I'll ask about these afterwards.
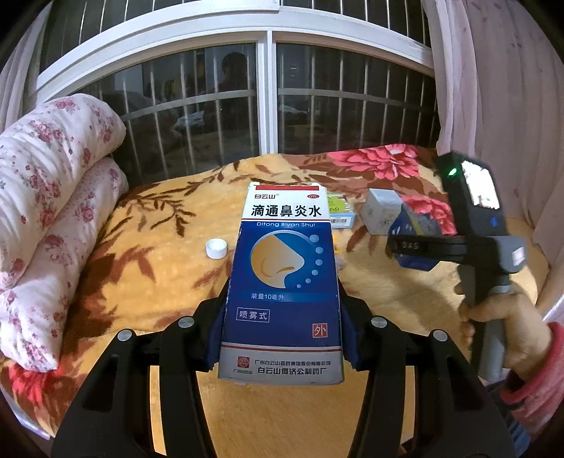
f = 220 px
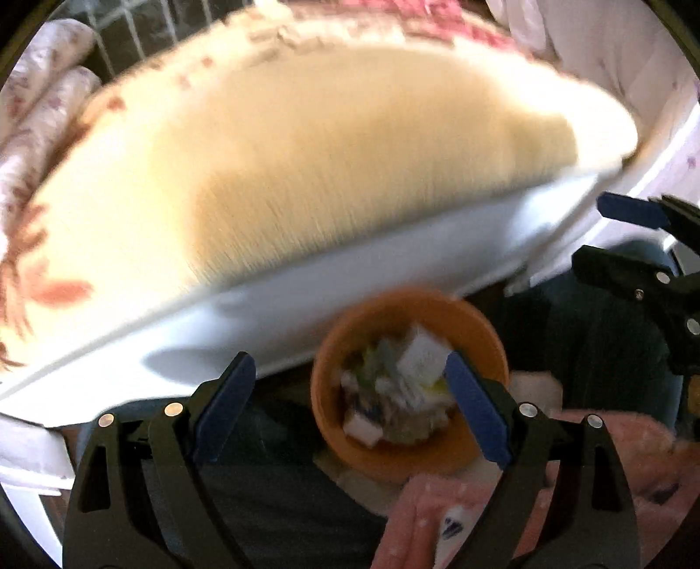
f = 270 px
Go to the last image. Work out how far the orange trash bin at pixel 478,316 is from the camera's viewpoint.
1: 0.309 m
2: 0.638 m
1: 0.309 m
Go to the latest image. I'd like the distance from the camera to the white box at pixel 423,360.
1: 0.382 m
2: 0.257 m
1: 0.382 m
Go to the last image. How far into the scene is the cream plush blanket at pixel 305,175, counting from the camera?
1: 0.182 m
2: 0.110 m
2: 0.110 m
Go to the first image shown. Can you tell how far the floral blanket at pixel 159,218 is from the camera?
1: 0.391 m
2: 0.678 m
1: 0.391 m
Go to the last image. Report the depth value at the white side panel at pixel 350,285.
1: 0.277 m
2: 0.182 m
1: 0.277 m
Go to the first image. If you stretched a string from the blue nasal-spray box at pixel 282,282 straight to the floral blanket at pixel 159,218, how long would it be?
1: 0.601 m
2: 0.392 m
2: 0.392 m
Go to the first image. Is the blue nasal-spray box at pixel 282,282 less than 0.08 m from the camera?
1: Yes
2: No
2: No
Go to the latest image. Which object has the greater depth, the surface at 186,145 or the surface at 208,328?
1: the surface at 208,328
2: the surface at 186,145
1: the surface at 208,328
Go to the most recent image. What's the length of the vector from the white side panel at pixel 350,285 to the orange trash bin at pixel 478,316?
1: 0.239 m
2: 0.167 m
2: 0.167 m
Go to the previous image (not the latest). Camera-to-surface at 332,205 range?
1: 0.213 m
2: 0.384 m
2: 0.384 m
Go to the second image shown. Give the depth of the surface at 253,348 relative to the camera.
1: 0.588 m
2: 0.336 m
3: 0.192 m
2: 0.336 m
